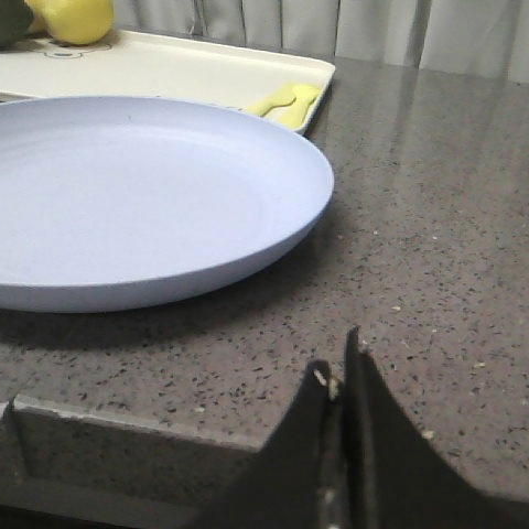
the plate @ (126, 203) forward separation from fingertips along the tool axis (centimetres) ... 19.6
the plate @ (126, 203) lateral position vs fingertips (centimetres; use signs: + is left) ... 11.9
